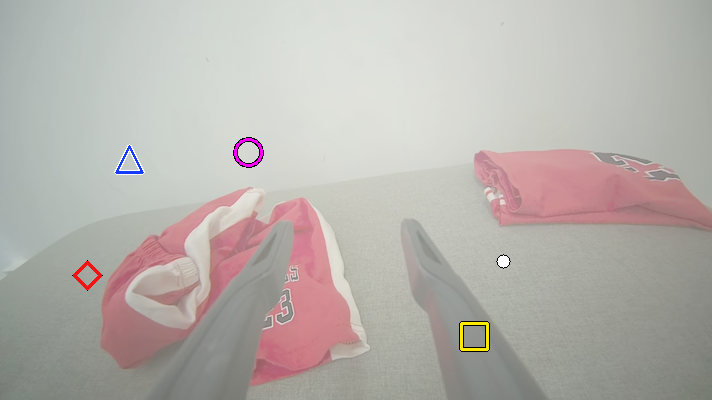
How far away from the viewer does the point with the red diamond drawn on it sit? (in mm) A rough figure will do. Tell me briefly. It's about 355 mm away.
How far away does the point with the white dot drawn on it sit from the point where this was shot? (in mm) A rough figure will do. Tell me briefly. I'd estimate 250 mm.
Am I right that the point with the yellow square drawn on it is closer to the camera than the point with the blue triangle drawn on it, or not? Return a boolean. true
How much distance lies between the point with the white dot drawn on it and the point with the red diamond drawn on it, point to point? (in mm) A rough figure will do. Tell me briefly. About 511 mm, straight-line.
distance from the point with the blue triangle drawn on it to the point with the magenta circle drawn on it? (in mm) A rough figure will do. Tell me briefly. Best guess: 316 mm.
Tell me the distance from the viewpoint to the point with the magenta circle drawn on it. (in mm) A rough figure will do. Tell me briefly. Estimated at 638 mm.
